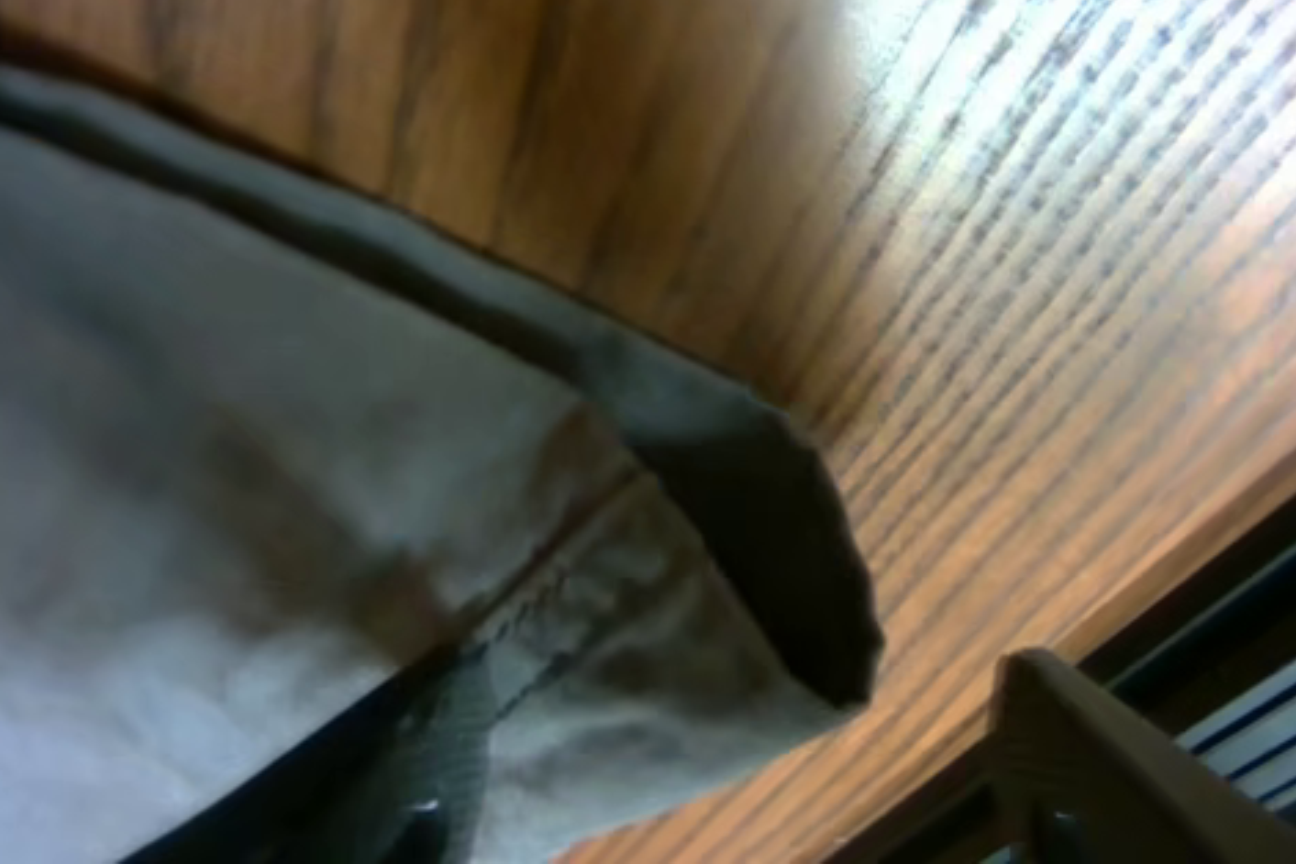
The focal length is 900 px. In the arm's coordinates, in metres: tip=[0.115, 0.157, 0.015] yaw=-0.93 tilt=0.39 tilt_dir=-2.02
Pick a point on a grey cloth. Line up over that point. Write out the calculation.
Grey cloth: pixel (271, 452)
Going straight down, the gripper lands at: (709, 552)
Offset right in the picture ≈ -0.044 m
Offset up in the picture ≈ 0.021 m
Picture right, in the arm's axes = (cos(yaw), sin(yaw)) = (cos(-0.93), sin(-0.93)) = (0.598, -0.802)
Picture up, in the arm's axes = (-sin(yaw), cos(yaw)) = (0.802, 0.598)
Move = offset right · picture right + offset up · picture up = -0.044 · (0.598, -0.802) + 0.021 · (0.802, 0.598) = (-0.009, 0.048) m
New position = tip + move = (0.115, 0.157) + (-0.009, 0.048) = (0.106, 0.205) m
Length of the move = √((-0.009)² + 0.048²) = 0.049 m
Already lined up (within 0.02 m)? 0.049 ≥ 0.02, so no
